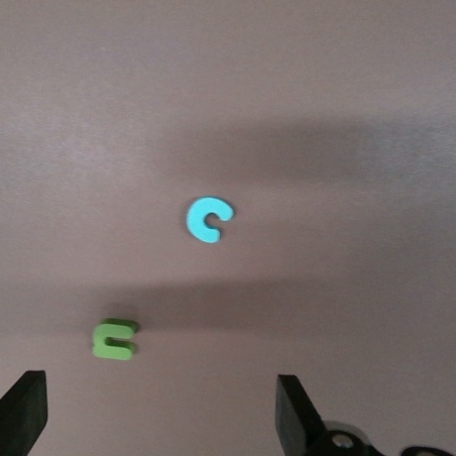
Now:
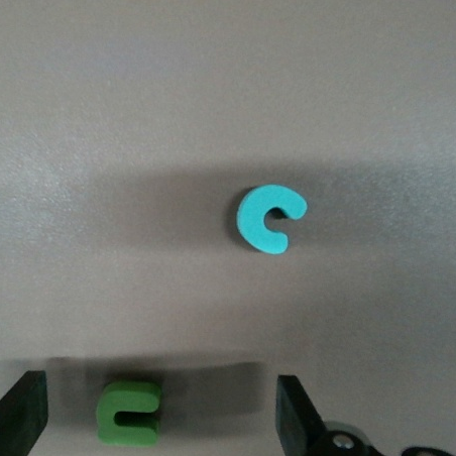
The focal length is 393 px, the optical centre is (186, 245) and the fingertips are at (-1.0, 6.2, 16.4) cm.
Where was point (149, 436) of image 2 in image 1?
[127, 353]
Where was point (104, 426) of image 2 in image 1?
[97, 344]
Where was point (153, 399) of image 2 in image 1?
[130, 330]
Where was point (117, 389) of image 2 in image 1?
[105, 323]
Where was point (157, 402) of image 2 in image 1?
[133, 332]
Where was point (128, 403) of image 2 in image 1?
[113, 331]
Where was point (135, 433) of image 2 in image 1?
[119, 350]
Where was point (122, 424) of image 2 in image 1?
[109, 344]
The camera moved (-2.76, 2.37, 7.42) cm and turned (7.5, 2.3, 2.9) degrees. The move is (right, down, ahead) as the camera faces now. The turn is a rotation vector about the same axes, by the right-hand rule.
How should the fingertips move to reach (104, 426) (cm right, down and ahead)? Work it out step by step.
In image 1: (97, 344)
Lens distortion: small
Without the rotation = (97, 344) rotated by (-7.5, -2.3, -2.9) degrees = (83, 407)
Parallax in x = 83 - 104 = -21 px
Pixels from centre = 83 - 186 = -103 px
Depth = (focal length * move right - pixels from centre * move ahead) / parallax = (393 * (-2.76) - (-103) * 7.42) / (-21) = (-1084.68 - (-764.26)) / (-21) = -320.42 / (-21) = 15.3 cm
Right of the camera = (x - centre x) * depth / focal length = (104 - 186) * 15.3 / 393 = -3.2 cm
Down from the camera = (y - centre y) * depth / focal length = (426 - 245) * 15.3 / 393 = 7.0 cm
Offset = (right, down, depth) - fingertips = (-3.2, 7.0, 15.3) - (-1.0, 6.2, 16.4) = (-2.2, 0.8, -1.1) cm
Between the fingers? maybe
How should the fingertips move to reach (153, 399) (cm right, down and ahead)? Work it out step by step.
In image 1: (130, 330)
Lens distortion: small
Without the rotation = (130, 330) rotated by (-7.5, -2.3, -2.9) degrees = (117, 390)
Parallax in x = 117 - 153 = -36 px
Pixels from centre = 117 - 186 = -69 px
Depth = (focal length * move right - pixels from centre * move ahead) / parallax = (393 * (-2.76) - (-69) * 7.42) / (-36) = (-1084.68 - (-511.98)) / (-36) = -572.7 / (-36) = 15.9 cm
Right of the camera = (x - centre x) * depth / focal length = (153 - 186) * 15.9 / 393 = -1.3 cm
Down from the camera = (y - centre y) * depth / focal length = (399 - 245) * 15.9 / 393 = 6.2 cm
Offset = (right, down, depth) - fingertips = (-1.3, 6.2, 15.9) - (-1.0, 6.2, 16.4) = (-0.3, 0.0, -0.5) cm
Between the fingers? yes
